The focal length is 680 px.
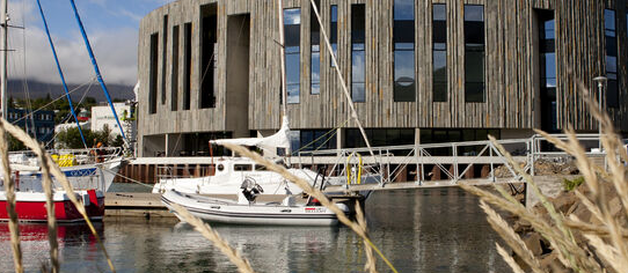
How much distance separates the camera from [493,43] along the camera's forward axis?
3319 cm

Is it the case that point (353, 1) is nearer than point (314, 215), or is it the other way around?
point (314, 215)

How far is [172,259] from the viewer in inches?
496

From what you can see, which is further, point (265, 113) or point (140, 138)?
point (140, 138)

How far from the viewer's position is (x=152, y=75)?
140 ft

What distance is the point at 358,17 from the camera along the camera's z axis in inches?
1352

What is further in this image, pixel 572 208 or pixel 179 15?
pixel 179 15

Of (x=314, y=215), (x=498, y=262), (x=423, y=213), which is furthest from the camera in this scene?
(x=423, y=213)

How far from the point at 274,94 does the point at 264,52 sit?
89.3 inches

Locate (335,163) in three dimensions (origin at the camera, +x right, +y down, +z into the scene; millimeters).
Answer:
(642, 792, 20111)

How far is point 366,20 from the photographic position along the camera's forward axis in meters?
33.4

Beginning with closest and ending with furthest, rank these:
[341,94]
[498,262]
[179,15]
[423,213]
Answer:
[498,262] → [423,213] → [341,94] → [179,15]

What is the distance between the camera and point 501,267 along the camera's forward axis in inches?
444

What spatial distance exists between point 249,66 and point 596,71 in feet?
59.0

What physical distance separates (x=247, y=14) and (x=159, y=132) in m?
9.27

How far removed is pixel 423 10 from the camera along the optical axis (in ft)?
109

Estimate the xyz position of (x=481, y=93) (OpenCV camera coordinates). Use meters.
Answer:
(8.26, -2.14, 33.20)

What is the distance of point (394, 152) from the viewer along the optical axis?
109 feet

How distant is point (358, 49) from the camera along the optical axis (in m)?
33.5

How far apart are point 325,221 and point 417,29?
17838mm

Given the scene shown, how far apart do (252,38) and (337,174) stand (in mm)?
14718

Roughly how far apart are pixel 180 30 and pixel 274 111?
8957mm

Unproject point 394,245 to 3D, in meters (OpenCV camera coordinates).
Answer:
(1.63, 2.20, 13.79)
